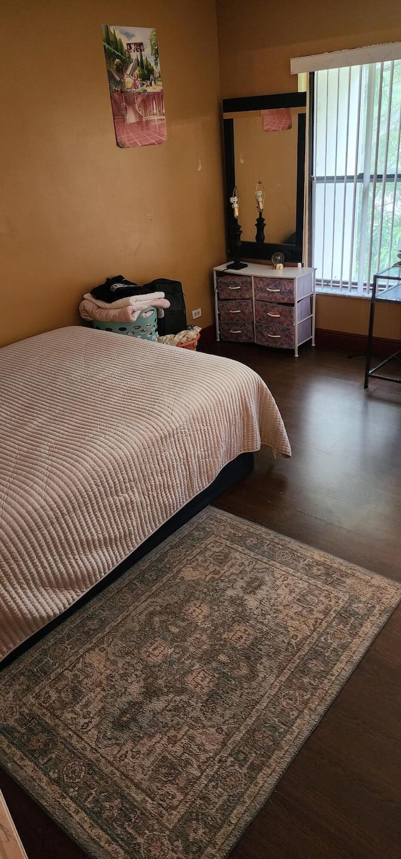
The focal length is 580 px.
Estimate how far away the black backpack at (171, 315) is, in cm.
392.2
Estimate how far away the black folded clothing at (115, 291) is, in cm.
359.8
